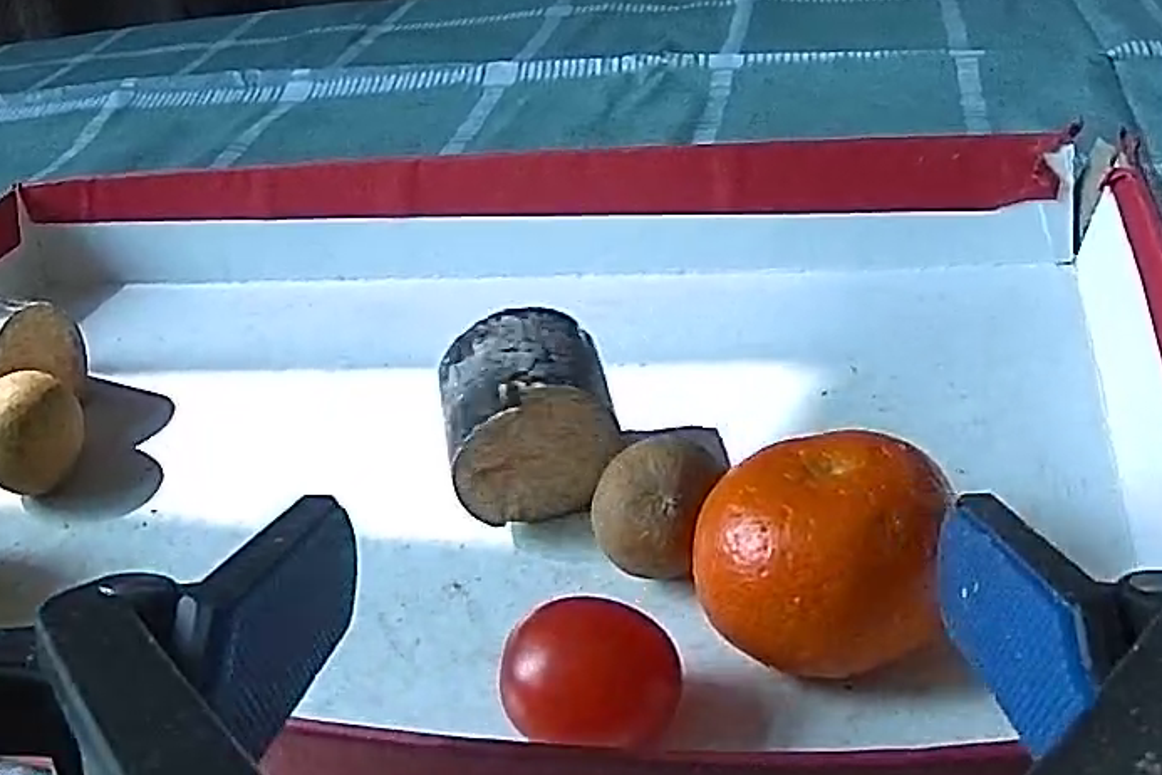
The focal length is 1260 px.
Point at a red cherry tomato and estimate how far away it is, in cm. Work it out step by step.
Position in the image: (592, 670)
Edge pixels: (500, 665), (681, 676)
Apparent size = √((681 - 500)² + (676 - 665)²) = 181 px
Physical size ≈ 2.8 cm
Depth = focal length · physical size / apparent size = 1260 · 2.8 / 181 = 19.5 cm
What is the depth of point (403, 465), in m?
0.266
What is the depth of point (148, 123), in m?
0.504
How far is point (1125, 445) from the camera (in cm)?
23.8
